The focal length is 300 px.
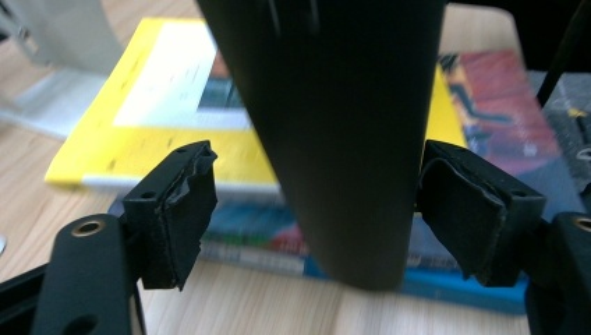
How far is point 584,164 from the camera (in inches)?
41.79

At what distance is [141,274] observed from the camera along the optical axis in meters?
0.07

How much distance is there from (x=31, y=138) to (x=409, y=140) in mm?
318

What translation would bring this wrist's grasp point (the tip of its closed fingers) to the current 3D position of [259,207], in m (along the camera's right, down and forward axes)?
(-0.028, 0.014, 0.043)

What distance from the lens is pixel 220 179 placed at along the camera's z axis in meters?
0.15

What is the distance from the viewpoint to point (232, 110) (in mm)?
180

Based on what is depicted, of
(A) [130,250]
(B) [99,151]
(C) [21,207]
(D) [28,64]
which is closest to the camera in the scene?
(A) [130,250]

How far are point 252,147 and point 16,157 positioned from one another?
0.738 ft

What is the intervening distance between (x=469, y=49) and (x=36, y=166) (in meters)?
0.44

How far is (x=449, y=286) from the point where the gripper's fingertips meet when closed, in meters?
0.09

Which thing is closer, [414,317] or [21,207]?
[414,317]

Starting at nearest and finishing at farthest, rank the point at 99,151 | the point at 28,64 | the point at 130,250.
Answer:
the point at 130,250 → the point at 99,151 → the point at 28,64

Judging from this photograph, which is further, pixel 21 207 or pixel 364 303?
pixel 21 207

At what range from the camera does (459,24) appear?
1.250 ft

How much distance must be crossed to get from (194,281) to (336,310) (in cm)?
8.5

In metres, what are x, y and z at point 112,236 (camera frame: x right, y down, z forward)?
(-0.039, 0.015, 0.065)

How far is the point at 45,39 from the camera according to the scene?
0.30 meters

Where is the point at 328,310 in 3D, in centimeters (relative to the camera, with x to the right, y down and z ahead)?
(1.9, 8.1, 16.9)

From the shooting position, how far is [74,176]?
15.2cm

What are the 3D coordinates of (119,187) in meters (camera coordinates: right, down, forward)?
(-0.089, 0.011, 0.152)

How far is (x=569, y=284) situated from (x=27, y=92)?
0.41 metres

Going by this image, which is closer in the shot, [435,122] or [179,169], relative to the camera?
[179,169]

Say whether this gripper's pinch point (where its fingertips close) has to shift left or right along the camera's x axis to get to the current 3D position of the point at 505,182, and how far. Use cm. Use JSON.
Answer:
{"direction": "right", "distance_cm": 4.1}

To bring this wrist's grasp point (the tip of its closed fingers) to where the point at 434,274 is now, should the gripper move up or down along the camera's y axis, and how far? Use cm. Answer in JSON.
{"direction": "down", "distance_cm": 4.7}

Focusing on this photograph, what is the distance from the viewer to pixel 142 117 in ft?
0.58

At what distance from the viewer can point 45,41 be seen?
30.3 centimetres
